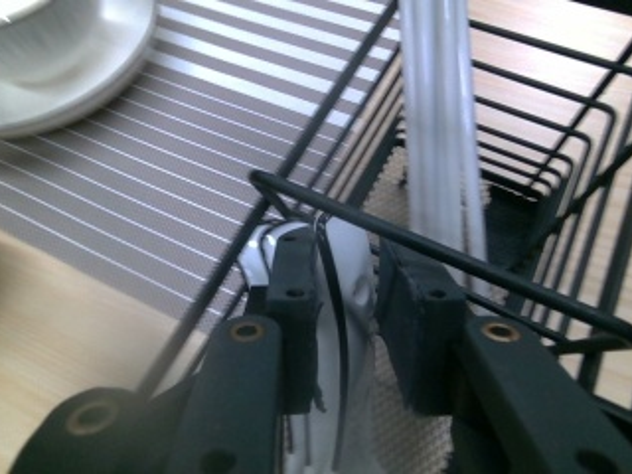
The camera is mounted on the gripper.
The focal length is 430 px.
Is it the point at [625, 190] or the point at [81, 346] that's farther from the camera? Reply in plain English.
It would be the point at [625, 190].

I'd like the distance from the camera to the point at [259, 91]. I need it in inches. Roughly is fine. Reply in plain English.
12 in from the camera.

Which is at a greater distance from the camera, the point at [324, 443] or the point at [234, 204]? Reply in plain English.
Farther: the point at [234, 204]

